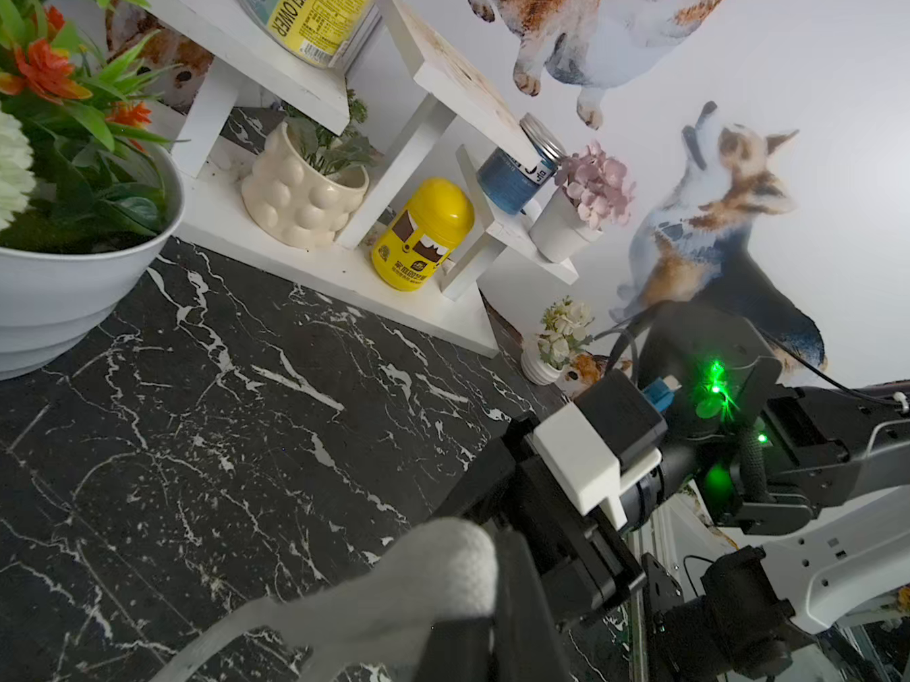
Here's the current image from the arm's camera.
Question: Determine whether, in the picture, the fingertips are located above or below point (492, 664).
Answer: above

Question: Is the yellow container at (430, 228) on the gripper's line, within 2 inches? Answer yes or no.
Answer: no

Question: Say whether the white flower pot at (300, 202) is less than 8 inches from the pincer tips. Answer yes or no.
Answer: no

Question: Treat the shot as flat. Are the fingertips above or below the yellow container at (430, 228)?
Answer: below

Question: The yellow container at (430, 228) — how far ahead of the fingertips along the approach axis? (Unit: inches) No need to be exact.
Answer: 16 inches

